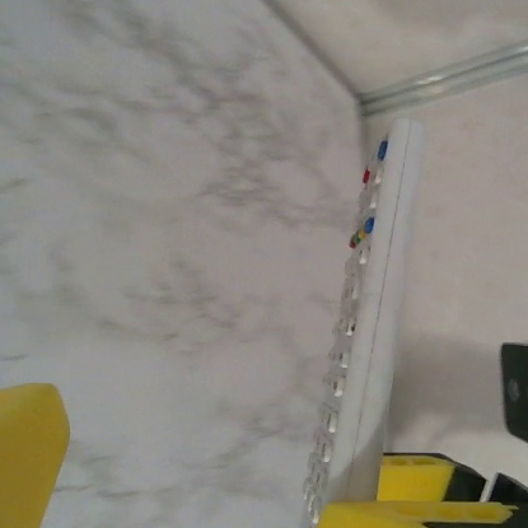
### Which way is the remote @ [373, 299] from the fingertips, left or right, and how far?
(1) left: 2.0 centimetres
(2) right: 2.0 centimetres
2

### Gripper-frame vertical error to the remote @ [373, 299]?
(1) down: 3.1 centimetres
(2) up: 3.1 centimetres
1

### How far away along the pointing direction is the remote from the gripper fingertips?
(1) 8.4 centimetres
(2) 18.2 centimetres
1

